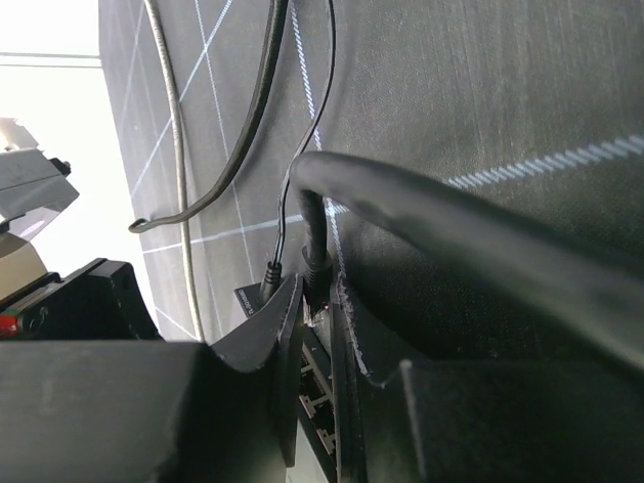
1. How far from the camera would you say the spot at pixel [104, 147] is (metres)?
The depth is 0.818 metres.
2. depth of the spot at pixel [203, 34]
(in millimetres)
Looks like 232 millimetres.
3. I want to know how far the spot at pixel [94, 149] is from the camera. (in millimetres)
Maybe 810 millimetres.
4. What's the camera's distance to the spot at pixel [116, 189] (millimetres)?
It's roughly 823 millimetres from the lens.
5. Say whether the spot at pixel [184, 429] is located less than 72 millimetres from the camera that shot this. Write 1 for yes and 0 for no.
1
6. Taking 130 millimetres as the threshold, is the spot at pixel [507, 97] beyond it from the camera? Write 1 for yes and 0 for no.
0
